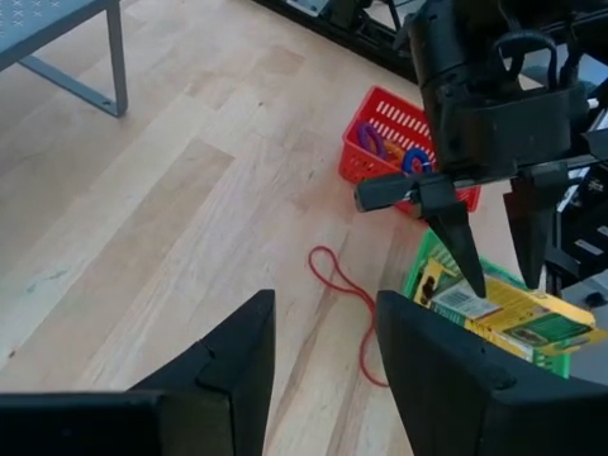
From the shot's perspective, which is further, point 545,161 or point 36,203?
point 36,203

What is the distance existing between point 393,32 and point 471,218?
0.308 metres

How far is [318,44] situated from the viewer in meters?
0.582

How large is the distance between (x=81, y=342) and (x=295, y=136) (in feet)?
0.994

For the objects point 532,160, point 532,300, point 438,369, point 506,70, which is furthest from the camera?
point 532,300

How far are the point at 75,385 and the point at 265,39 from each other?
468 millimetres

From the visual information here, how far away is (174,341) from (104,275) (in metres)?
0.079

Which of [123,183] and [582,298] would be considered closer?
[123,183]

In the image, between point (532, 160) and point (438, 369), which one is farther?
point (532, 160)

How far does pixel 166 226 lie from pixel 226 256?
0.060m

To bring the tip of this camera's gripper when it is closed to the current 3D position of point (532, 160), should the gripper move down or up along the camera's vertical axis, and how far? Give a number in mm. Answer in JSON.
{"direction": "up", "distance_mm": 59}

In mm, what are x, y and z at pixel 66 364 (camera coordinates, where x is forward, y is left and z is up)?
(282, 169, -97)

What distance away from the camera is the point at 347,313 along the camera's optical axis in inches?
14.65

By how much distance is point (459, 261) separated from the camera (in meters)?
0.292

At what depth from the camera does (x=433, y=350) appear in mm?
74

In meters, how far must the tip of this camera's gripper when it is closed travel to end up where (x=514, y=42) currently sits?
0.219

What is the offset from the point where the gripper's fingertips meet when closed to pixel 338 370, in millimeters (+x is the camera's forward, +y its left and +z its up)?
(231, -22, -98)

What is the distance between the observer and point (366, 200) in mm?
279

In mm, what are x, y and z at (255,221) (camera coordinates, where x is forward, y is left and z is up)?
(395, 47, 7)

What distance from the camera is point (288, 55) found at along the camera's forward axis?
1.802 feet

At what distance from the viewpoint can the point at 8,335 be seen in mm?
280

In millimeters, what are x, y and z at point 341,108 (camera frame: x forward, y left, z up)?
(525, -47, 152)

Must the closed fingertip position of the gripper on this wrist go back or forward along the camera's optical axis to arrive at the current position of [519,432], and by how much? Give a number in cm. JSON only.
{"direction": "back", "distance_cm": 5.8}

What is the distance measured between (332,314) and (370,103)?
0.804 ft

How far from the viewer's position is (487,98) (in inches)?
10.34

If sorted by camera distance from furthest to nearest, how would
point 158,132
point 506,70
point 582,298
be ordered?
point 582,298, point 158,132, point 506,70

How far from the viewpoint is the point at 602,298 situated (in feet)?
4.743
